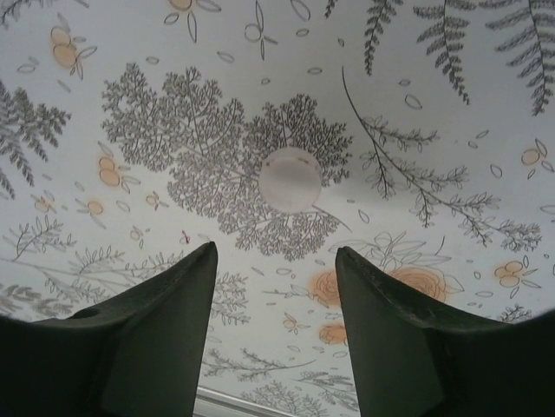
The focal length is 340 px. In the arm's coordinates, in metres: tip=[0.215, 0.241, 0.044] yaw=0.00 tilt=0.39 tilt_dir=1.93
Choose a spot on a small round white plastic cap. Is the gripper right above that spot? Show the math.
Small round white plastic cap: at (290, 178)
Going straight down, the gripper lands at: (285, 212)
Error right in the picture ≈ 0.003 m
Error up in the picture ≈ 0.020 m
Picture right, in the arm's axes = (cos(yaw), sin(yaw)) = (cos(0.00), sin(0.00)) = (1.000, 0.000)
Picture up, in the arm's axes = (-sin(yaw), cos(yaw)) = (0.000, 1.000)
Move = error right * picture right + error up * picture up = 0.003 * (1.000, 0.000) + 0.020 * (0.000, 1.000) = (0.003, 0.020) m
Goal = tip + move = (0.215, 0.241) + (0.003, 0.020) = (0.218, 0.261) m
Length of the move = sqrt(0.003^2 + 0.020^2) = 0.02022 m
Lined up (within 0.02 m)? 0.02022 >= 0.02, so no
